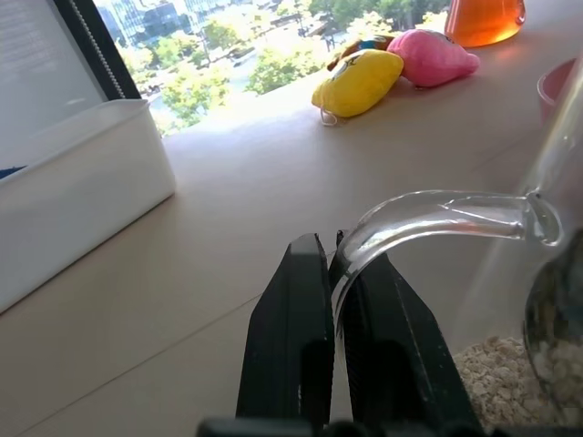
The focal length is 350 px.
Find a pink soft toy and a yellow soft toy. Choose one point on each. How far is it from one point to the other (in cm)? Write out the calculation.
Pink soft toy: at (435, 61), depth ~ 36.3 cm
Yellow soft toy: at (363, 76), depth ~ 36.1 cm
Gap across the image ~ 7.9 cm
Depth gap = 36.3 - 36.1 = 0.2 cm
Total distance = sqrt(gap across the image**2 + depth gap**2) = sqrt(7.9**2 + 0.2**2) = 7.9 cm
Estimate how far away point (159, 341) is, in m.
0.207
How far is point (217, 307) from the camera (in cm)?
21.6
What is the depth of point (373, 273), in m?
0.074
